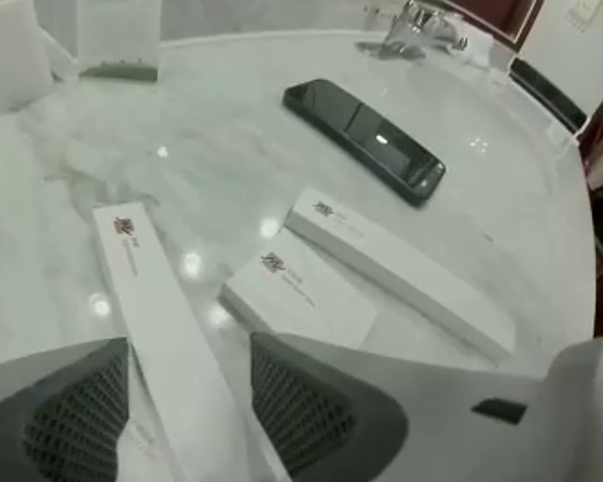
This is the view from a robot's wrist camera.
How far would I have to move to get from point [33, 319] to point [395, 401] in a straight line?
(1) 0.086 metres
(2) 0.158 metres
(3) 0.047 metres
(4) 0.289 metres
2
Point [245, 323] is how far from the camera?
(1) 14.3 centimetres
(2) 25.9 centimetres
1
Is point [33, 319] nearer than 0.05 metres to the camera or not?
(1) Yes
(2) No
2
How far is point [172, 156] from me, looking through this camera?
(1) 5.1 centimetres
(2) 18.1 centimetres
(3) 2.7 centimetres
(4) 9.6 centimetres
2
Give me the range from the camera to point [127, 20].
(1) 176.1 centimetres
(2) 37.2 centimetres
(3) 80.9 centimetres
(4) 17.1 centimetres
4
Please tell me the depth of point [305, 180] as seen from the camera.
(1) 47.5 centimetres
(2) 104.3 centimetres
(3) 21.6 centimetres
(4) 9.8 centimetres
3
